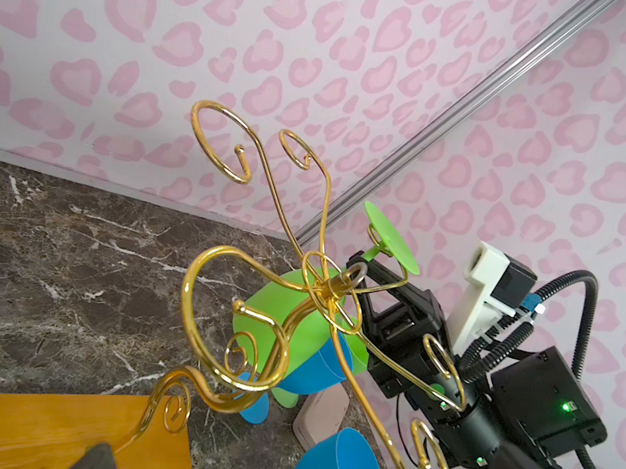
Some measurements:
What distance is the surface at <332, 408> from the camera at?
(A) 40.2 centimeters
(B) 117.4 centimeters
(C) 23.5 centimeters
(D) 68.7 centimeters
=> (D) 68.7 centimeters
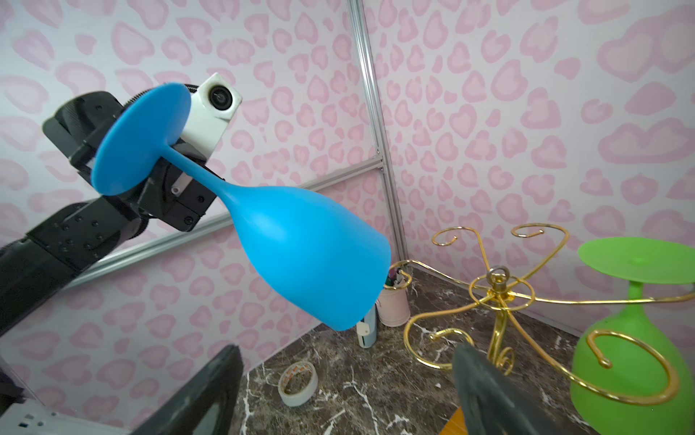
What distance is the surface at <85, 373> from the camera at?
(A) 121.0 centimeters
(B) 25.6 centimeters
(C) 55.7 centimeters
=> (C) 55.7 centimeters
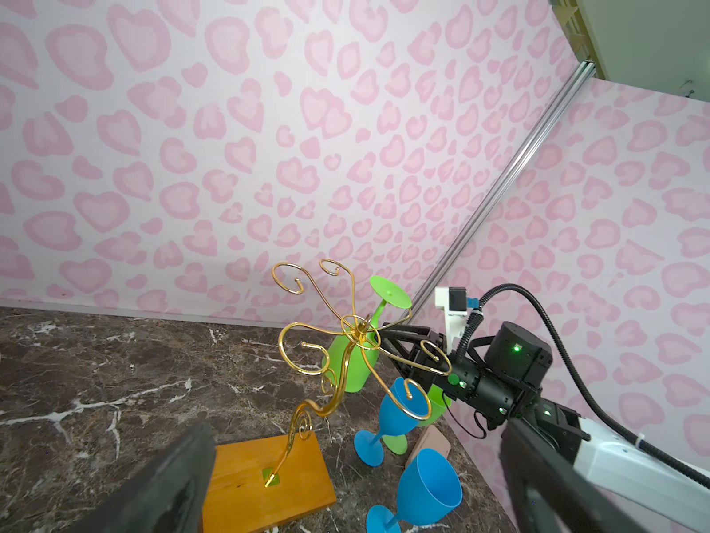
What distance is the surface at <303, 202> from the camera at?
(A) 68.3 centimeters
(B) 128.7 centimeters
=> (A) 68.3 centimeters
